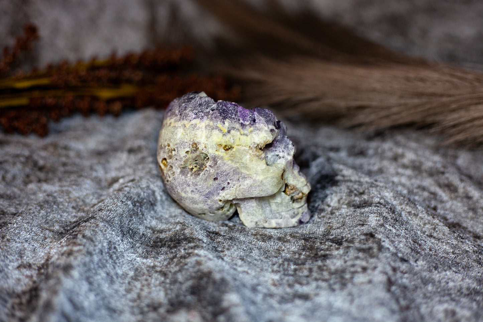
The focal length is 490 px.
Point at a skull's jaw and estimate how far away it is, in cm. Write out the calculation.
Pixel: (273, 211)
Edges: (238, 211), (309, 211)
Span in the image = 309 − 238 = 71 px
Real span ≈ 2.6 cm
Depth = focal length × real span ÷ span in the image = 490 × 2.6 ÷ 71 = 17.9 cm
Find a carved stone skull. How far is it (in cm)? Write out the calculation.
Pixel: (231, 163)
Edges: (163, 119), (309, 215)
Span in the image = √((309 − 163)² + (215 − 119)²) = 175 px
Real span ≈ 6.1 cm
Depth = focal length × real span ÷ span in the image = 490 × 6.1 ÷ 175 = 17.1 cm
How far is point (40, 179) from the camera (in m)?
0.199
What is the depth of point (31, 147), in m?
0.217
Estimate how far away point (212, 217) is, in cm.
17.8
